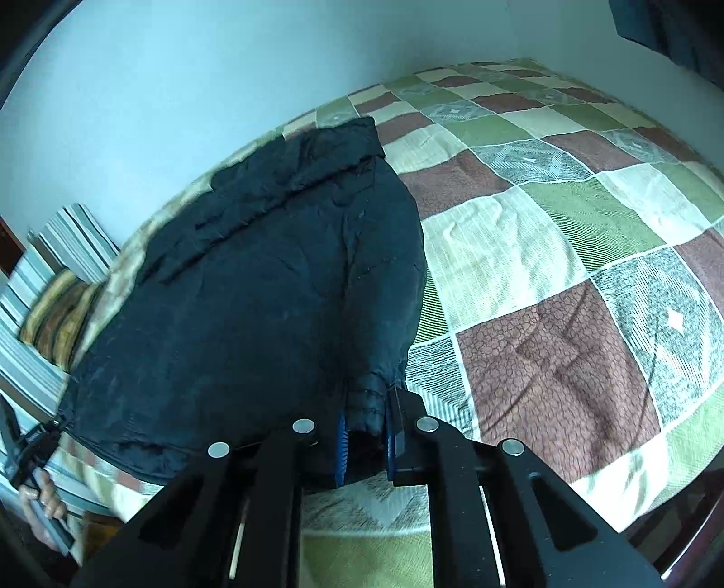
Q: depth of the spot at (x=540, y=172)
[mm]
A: The depth is 210 mm.
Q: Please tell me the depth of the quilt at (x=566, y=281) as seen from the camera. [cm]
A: Close to 14.5 cm.
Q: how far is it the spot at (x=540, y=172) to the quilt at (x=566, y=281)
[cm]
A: It comes to 13.8 cm.
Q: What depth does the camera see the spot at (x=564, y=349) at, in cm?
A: It's about 12.4 cm away.
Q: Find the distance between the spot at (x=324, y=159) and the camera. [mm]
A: Depth: 318 mm.
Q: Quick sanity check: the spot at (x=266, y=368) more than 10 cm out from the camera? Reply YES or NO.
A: YES.
